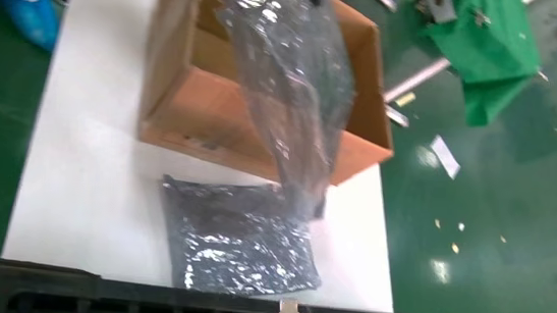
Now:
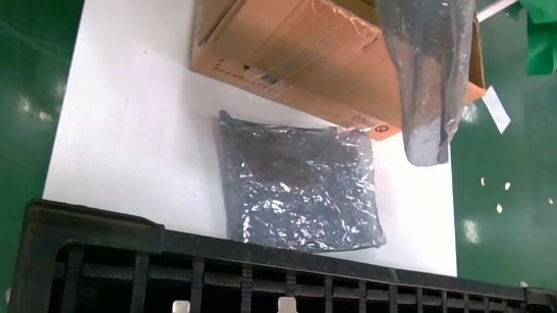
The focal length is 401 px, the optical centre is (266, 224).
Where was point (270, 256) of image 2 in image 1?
[196, 298]
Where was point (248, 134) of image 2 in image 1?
[191, 193]
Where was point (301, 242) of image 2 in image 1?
[240, 286]
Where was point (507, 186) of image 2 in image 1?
[461, 227]
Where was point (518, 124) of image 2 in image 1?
[470, 169]
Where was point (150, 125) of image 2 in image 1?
[102, 189]
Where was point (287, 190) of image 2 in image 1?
[227, 241]
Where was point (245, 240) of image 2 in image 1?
[187, 286]
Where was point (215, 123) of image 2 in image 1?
[160, 185]
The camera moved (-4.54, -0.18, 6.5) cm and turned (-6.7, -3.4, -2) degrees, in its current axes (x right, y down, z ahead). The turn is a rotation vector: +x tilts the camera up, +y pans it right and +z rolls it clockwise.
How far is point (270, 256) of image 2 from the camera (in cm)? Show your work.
In image 1: (196, 298)
Lens distortion: small
Without the rotation = (196, 298) rotated by (6.7, 3.4, 2) degrees = (219, 248)
Disparity in x = 219 − 270 = -51 px
Pixels from centre = 219 − 266 = -47 px
Depth = (focal length × move right − pixels from centre × move ahead) / disparity = (401 × (-4.54) − (-47) × 6.5) / (-51) = (-1820.54 − (-305.5)) / (-51) = -1515.04 / (-51) = 29.7 cm
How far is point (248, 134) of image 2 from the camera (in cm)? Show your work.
In image 1: (191, 193)
Lens distortion: small
Without the rotation = (191, 193) rotated by (6.7, 3.4, 2) degrees = (216, 143)
Disparity in x = 216 − 248 = -32 px
Pixels from centre = 216 − 266 = -50 px
Depth = (focal length × move right − pixels from centre × move ahead) / disparity = (401 × (-4.54) − (-50) × 6.5) / (-32) = (-1820.54 − (-325)) / (-32) = -1495.54 / (-32) = 46.7 cm
